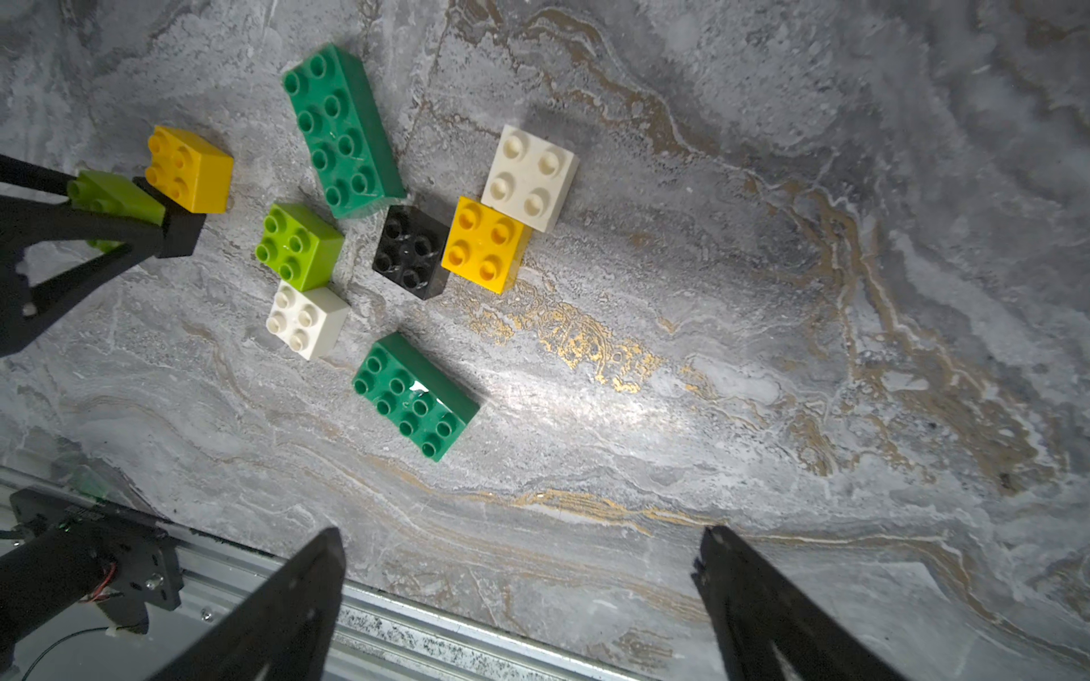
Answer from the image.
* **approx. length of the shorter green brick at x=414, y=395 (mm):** 62
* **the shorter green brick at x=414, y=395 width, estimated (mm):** 37
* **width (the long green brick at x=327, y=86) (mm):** 36
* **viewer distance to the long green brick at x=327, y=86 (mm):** 175
